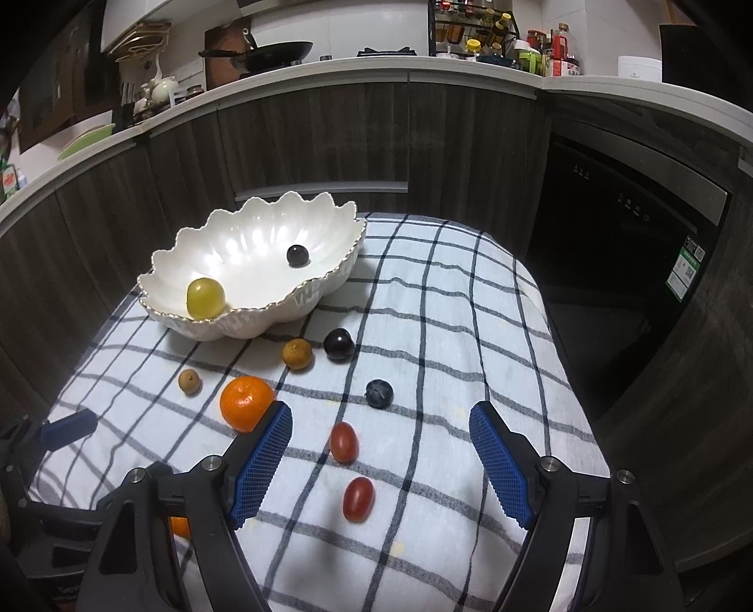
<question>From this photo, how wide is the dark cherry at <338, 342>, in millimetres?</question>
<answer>My estimate is 26 millimetres.</answer>
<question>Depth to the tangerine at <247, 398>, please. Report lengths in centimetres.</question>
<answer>The depth is 18.6 centimetres.</answer>
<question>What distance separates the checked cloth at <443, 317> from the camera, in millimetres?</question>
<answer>Somewhere near 284 millimetres.</answer>
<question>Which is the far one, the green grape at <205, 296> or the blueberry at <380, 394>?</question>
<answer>It would be the green grape.</answer>
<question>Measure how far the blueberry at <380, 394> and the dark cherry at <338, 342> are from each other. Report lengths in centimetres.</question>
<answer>Around 6.0 centimetres.</answer>
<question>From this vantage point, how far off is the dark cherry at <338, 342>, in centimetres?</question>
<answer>Somewhere near 24.3 centimetres.</answer>
